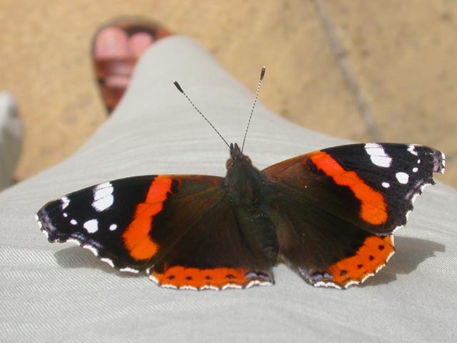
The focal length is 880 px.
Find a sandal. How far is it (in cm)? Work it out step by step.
Location: (121, 53)
Opposite edges: (101, 96), (140, 18)
Size in the image = √((140 − 101)² + (96 − 18)²) = 87 px
True size ≈ 11.0 cm
Depth = focal length × true size ÷ size in the image = 880 × 11.0 ÷ 87 = 111.3 cm
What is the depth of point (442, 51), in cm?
111.9
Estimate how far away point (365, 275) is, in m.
0.511
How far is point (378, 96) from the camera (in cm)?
107.8
